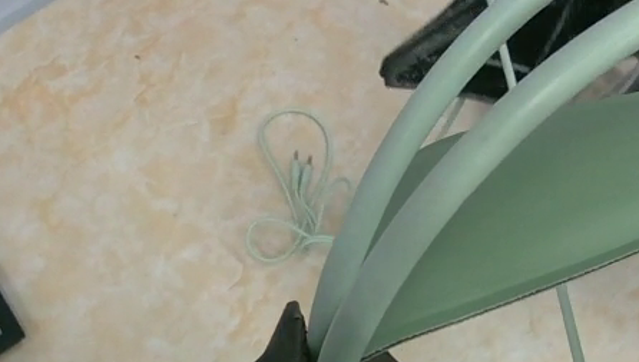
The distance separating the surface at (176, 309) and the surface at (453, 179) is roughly 0.50 m.
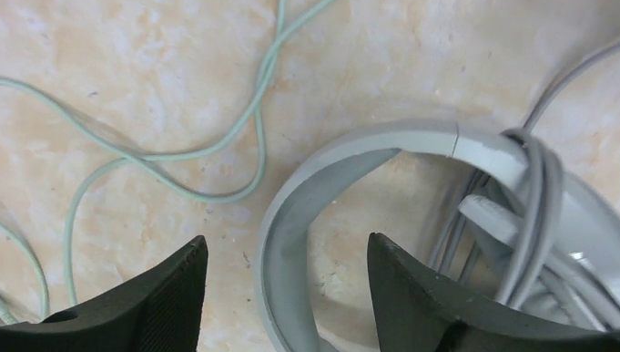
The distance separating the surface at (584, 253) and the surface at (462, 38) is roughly 0.13 m.
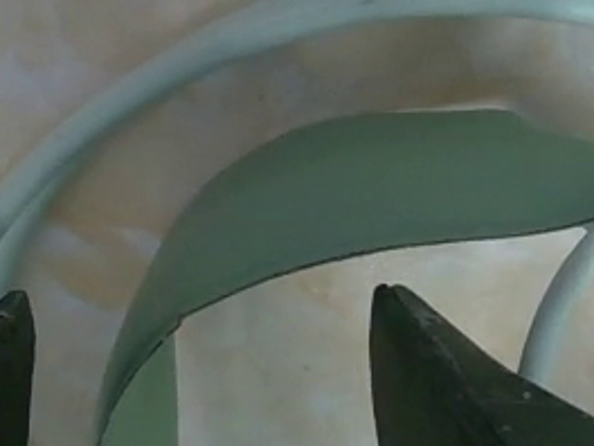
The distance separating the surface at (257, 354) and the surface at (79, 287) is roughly 0.04 m.
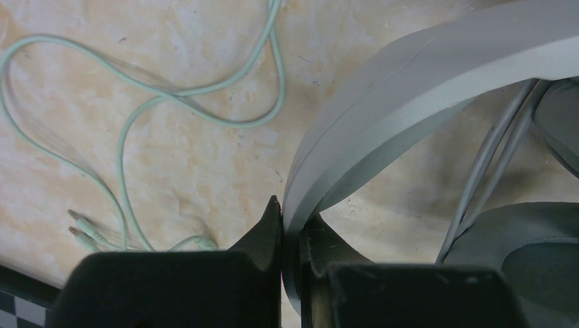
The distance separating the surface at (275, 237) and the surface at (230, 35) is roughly 0.15 m.
